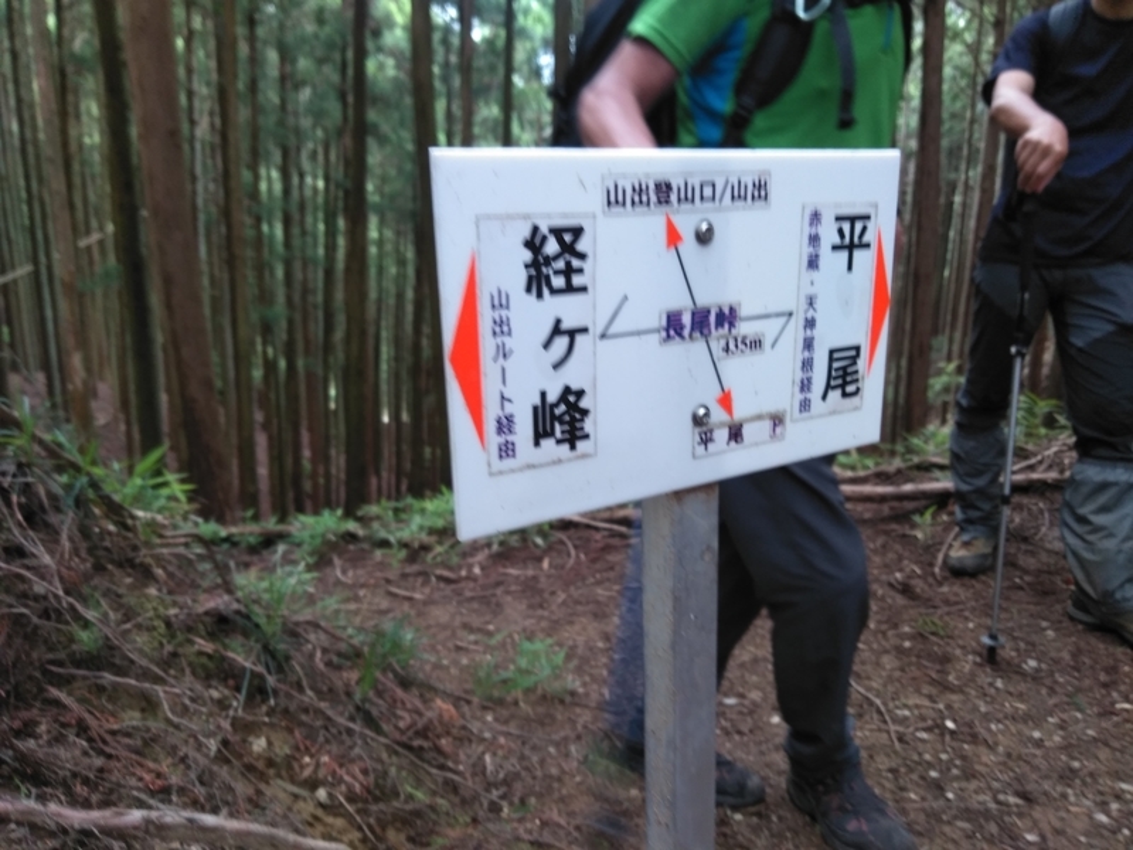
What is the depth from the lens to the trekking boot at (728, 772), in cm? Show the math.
Edge pixels: (623, 740), (765, 798)
True size across the view ≈ 28.8 cm
Size in the image = √((765 − 623)² + (798 − 740)²) = 153 px
Focal length ≈ 850 px
Depth = focal length × true size ÷ size in the image = 850 × 28.8 ÷ 153 = 160.0 cm
